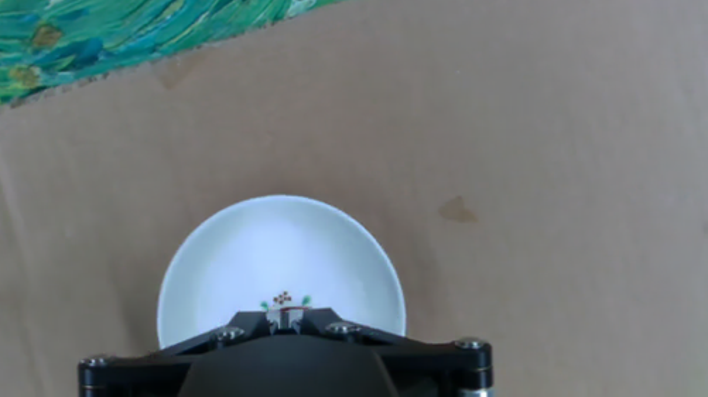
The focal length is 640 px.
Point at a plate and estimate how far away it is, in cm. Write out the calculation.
Location: (272, 255)
Edges: (164, 274), (390, 262)
Size in the image = √((390 − 164)² + (274 − 262)²) = 226 px
Actual size ≈ 9.5 cm
Distance = focal length × actual size / size in the image = 640 × 9.5 / 226 = 26.9 cm
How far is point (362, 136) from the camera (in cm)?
28.4
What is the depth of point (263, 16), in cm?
28.9
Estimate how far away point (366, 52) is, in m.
0.284
